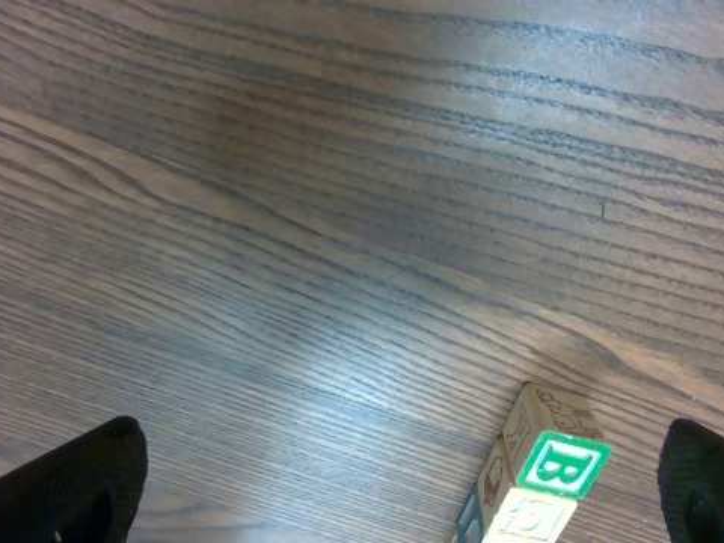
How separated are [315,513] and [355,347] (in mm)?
101

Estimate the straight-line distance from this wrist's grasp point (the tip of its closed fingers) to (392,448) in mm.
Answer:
140

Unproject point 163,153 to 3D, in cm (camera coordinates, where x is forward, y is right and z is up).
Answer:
(18.0, -7.1, 4.2)

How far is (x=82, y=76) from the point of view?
17.2 cm

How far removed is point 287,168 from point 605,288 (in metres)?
0.130

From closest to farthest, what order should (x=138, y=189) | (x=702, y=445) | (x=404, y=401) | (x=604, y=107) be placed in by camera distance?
(x=702, y=445)
(x=604, y=107)
(x=138, y=189)
(x=404, y=401)

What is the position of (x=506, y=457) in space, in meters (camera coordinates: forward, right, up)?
(0.203, 0.061, -0.079)

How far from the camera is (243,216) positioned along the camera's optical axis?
18.7 cm

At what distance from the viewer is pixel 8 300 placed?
21.0 centimetres

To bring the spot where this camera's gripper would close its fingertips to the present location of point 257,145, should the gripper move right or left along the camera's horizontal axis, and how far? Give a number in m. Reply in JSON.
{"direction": "left", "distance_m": 0.042}

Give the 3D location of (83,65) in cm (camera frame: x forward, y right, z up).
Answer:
(17.0, -9.3, 6.9)

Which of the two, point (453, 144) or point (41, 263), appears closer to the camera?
point (453, 144)

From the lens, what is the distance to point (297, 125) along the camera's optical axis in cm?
17.2

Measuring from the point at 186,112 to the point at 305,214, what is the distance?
5.3cm

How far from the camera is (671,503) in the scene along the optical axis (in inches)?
3.31

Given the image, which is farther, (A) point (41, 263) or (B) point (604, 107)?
(A) point (41, 263)

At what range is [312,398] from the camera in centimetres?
21.8

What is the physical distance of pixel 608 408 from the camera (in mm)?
208

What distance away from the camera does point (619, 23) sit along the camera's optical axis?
0.495 feet

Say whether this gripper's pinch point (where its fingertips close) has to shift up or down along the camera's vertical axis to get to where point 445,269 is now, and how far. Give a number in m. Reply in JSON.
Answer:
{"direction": "up", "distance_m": 0.035}

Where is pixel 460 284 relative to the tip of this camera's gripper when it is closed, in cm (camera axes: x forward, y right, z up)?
(9.6, 3.3, 2.9)

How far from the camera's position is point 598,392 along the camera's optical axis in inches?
8.10

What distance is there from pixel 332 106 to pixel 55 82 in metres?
0.095

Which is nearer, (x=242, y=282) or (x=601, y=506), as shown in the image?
(x=242, y=282)

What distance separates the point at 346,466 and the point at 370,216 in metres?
0.124

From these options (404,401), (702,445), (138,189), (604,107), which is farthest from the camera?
(404,401)

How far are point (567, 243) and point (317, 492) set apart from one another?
166 mm
